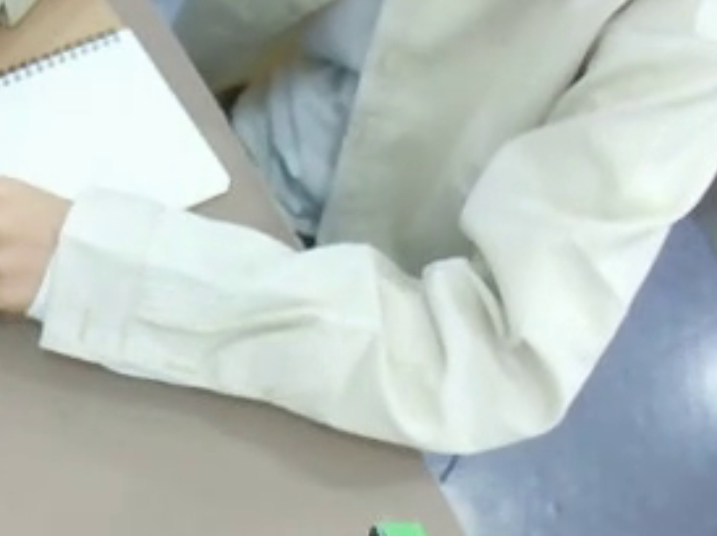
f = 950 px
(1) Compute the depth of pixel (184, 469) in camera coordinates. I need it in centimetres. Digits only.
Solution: 51.4
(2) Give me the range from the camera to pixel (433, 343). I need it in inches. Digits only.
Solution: 20.2
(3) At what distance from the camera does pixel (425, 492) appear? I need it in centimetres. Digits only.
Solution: 54.7
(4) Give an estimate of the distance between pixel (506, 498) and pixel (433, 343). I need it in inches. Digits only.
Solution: 43.1
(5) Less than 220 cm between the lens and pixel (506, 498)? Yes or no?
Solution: yes
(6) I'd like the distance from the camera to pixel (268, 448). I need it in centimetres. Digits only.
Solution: 53.3
